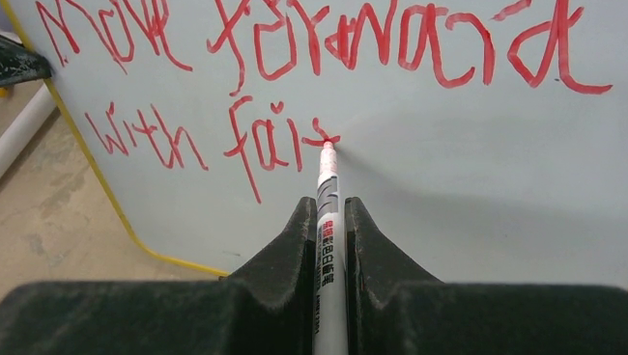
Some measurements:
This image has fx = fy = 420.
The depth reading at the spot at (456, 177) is 193 millimeters.
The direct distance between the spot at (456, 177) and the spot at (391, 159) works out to 31 millimeters.
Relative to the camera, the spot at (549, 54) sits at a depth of 145 millimeters.
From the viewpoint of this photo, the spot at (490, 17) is 146 millimeters away.
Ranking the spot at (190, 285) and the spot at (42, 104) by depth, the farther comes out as the spot at (42, 104).
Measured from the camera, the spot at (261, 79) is 207 millimeters away.
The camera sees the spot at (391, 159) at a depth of 203 millimeters.
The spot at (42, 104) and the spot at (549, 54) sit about 557 millimeters from each other.
